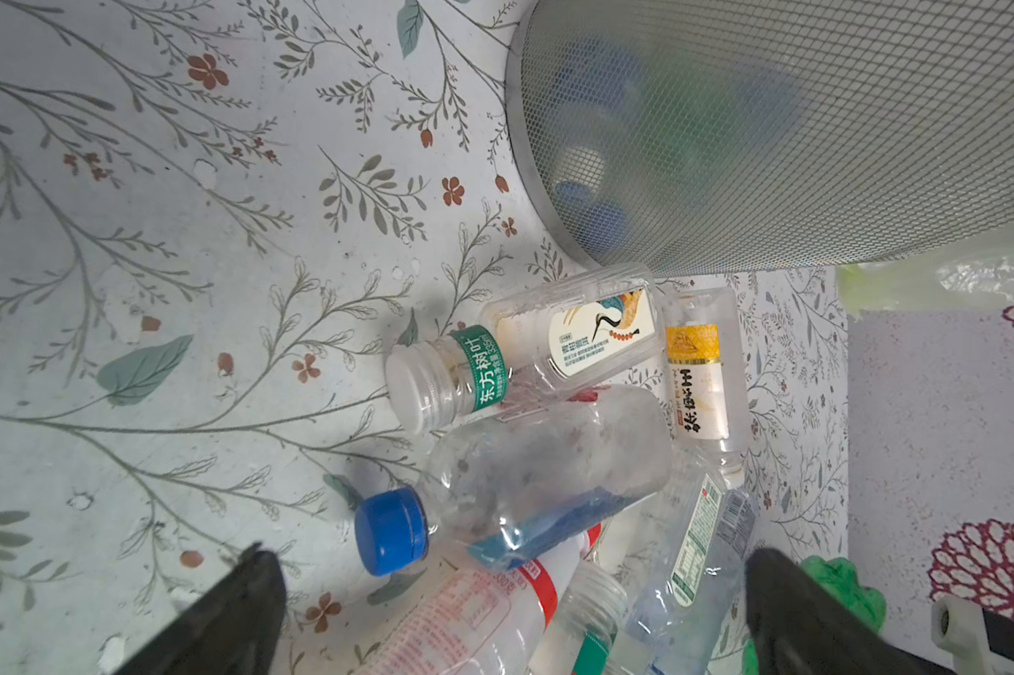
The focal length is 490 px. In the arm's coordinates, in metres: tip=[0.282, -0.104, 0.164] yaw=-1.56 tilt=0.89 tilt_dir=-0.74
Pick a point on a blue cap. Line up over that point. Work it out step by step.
Blue cap: pixel (389, 518)
Spot straight below the gripper: (277, 465)
Error right in the image: about 0.035 m
Error up in the image: about -0.019 m
Image right, in the arm's axes = (cos(yaw), sin(yaw)) = (cos(-1.56), sin(-1.56)) = (0.011, -1.000)
Image up, in the arm's axes = (-sin(yaw), cos(yaw)) = (1.000, 0.011)
Move = error right * image right + error up * image up = 0.035 * (0.011, -1.000) + (-0.019) * (1.000, 0.011) = (-0.019, -0.035) m
Goal = tip + move = (0.282, -0.104) + (-0.019, -0.035) = (0.263, -0.139) m
Distance to move = sqrt((-0.019)^2 + (-0.035)^2) = 0.040 m
Lined up before the move (within 0.02 m)? 0.040 >= 0.02, so no
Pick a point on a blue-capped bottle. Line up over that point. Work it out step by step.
Blue-capped bottle: pixel (530, 476)
Spot straight below the gripper: (277, 465)
Error right in the image: about 0.094 m
Error up in the image: about -0.008 m
Image right, in the arm's axes = (cos(yaw), sin(yaw)) = (cos(-1.56), sin(-1.56)) = (0.011, -1.000)
Image up, in the arm's axes = (-sin(yaw), cos(yaw)) = (1.000, 0.011)
Move = error right * image right + error up * image up = 0.094 * (0.011, -1.000) + (-0.008) * (1.000, 0.011) = (-0.007, -0.094) m
Goal = tip + move = (0.282, -0.104) + (-0.007, -0.094) = (0.275, -0.198) m
Distance to move = sqrt((-0.007)^2 + (-0.094)^2) = 0.094 m
Lined up before the move (within 0.02 m)? 0.094 >= 0.02, so no
